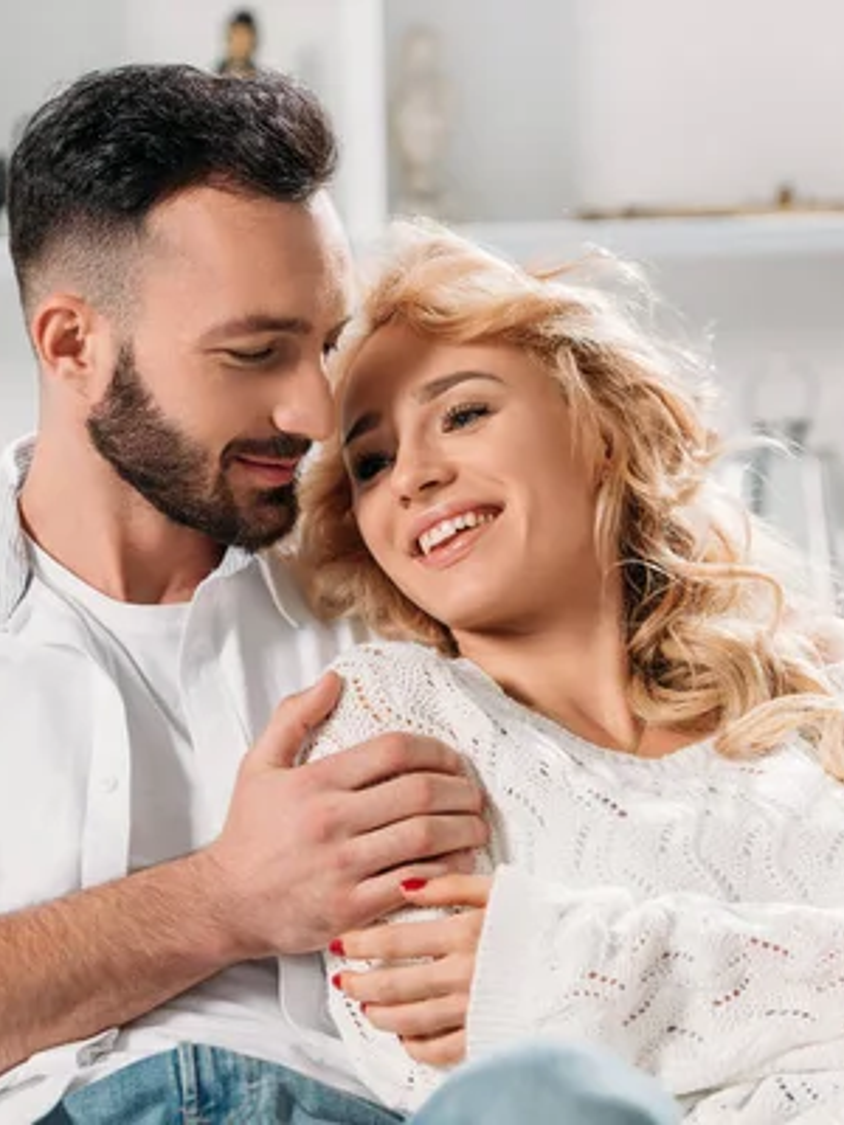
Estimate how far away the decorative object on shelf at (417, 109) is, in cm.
368.0
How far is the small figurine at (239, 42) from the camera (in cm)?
358.6
